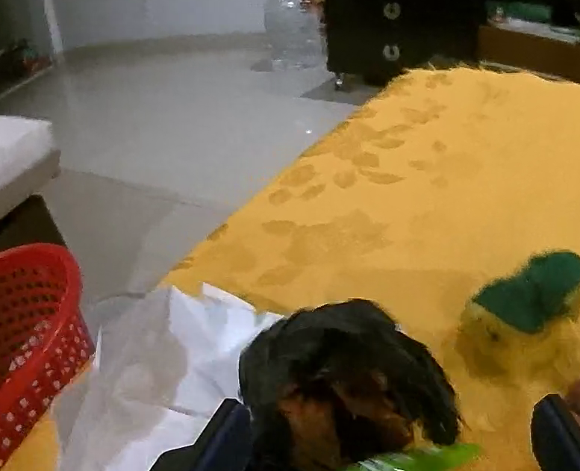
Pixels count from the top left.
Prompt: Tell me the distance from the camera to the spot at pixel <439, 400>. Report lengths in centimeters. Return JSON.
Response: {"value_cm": 12.6}

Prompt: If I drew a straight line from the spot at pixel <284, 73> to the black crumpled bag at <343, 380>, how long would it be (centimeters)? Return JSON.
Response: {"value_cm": 181.9}

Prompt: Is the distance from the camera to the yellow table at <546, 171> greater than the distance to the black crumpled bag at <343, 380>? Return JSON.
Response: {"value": true}

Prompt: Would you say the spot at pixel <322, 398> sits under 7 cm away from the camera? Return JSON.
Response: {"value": false}

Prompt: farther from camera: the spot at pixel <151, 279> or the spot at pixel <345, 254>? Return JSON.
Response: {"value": "spot at pixel <151, 279>"}

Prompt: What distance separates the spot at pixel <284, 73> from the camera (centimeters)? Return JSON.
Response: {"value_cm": 181.0}

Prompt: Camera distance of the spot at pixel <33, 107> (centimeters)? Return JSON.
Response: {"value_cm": 237.6}

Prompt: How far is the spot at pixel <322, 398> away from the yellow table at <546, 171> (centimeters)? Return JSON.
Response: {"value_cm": 29.0}

